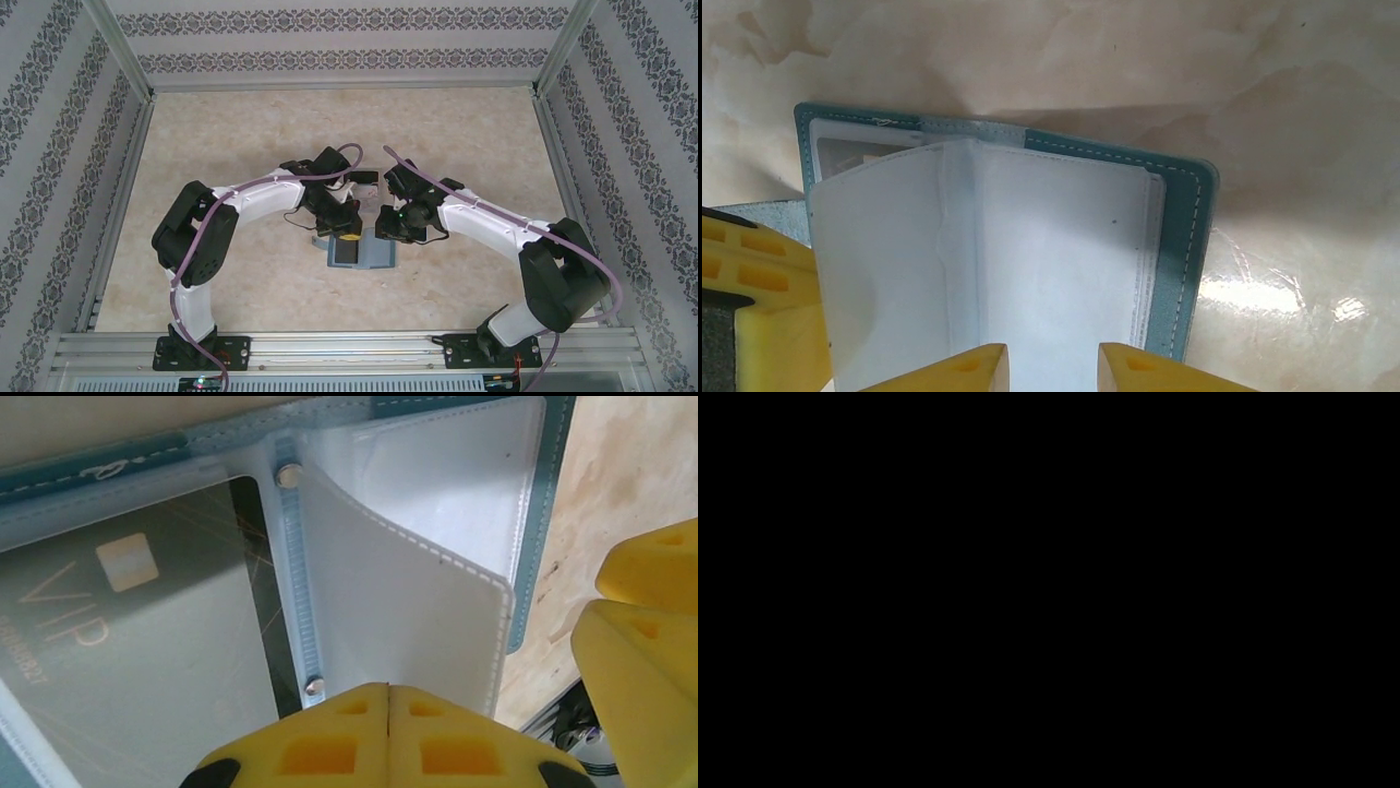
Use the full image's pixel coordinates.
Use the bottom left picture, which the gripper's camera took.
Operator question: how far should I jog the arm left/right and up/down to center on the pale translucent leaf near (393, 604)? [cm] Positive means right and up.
(+0.1, +1.8)
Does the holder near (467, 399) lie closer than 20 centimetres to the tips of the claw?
yes
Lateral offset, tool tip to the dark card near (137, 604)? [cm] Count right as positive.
-5.1
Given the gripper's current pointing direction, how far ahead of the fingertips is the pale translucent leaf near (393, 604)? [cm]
1.0
